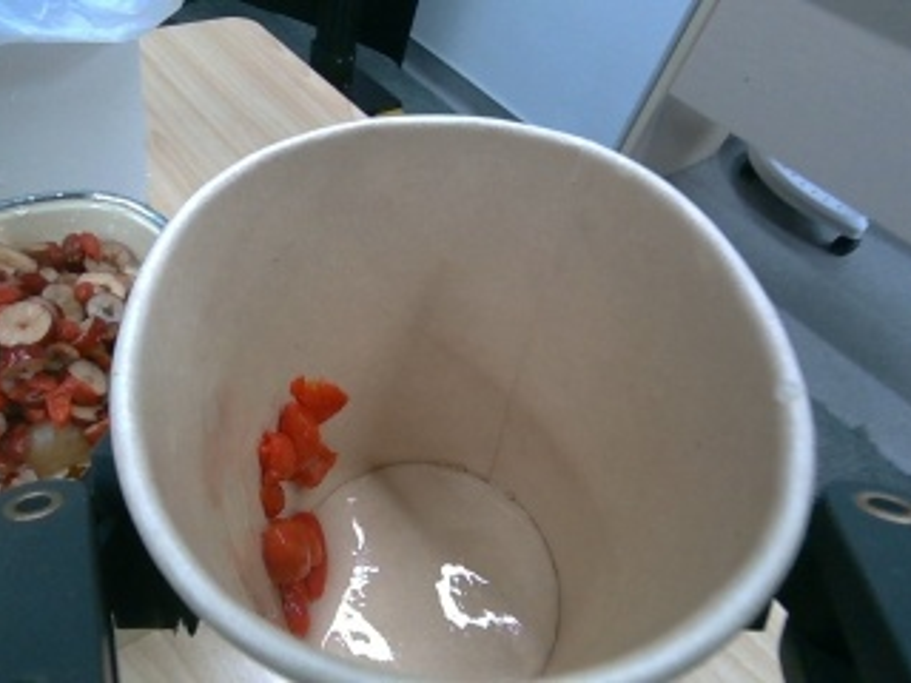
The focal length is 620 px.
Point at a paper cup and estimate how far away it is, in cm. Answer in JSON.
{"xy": [462, 396], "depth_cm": 16.2}
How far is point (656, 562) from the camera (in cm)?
8.8
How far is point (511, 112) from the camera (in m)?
1.67
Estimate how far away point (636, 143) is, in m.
1.45
